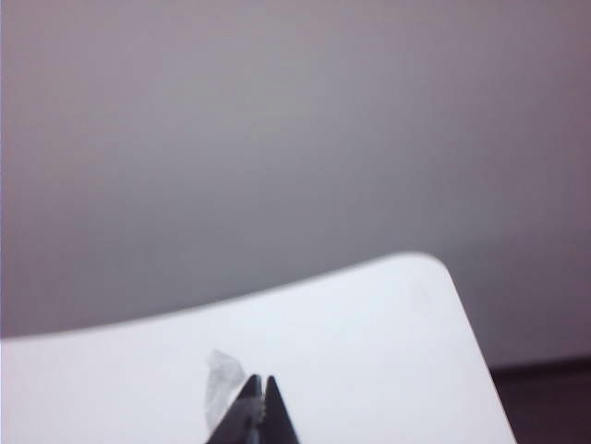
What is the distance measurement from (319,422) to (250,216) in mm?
539

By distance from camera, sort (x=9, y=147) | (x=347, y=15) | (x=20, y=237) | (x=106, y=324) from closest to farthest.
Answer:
(x=347, y=15) < (x=9, y=147) < (x=20, y=237) < (x=106, y=324)

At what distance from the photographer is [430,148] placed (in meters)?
0.75

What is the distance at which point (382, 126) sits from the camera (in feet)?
2.41

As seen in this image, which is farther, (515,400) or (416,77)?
(515,400)

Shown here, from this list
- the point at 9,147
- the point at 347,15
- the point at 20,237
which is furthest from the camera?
the point at 20,237

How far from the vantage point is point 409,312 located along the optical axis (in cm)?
42.3

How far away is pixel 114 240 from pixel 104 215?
0.198ft

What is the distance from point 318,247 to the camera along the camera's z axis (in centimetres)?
88.3

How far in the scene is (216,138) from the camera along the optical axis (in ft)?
2.49

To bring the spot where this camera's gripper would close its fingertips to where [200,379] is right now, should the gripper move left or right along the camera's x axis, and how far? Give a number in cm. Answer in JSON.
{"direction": "left", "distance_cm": 9.4}

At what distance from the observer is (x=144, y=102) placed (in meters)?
0.73

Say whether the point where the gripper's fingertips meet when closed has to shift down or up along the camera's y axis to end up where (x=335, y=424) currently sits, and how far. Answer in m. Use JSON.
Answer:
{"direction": "down", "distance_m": 0.128}

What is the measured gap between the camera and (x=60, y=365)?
1.709 ft

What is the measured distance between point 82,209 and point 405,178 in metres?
0.65

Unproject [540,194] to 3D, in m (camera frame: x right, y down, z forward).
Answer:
(0.453, -0.049, 0.797)

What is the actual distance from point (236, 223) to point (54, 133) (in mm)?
366

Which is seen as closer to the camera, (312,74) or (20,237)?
(312,74)

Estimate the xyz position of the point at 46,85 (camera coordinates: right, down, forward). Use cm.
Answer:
(-43.2, -22.9, 71.7)

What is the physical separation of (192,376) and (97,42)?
1.798 ft

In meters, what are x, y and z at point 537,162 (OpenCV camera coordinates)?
(0.428, -0.105, 0.762)

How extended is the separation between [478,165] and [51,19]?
755 millimetres

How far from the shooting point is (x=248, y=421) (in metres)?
0.08

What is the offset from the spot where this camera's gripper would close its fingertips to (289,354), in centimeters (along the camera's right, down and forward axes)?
(-0.3, 9.8, 33.0)

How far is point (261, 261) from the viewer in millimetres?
909

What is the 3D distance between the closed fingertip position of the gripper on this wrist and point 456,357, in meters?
0.31

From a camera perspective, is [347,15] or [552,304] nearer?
[347,15]
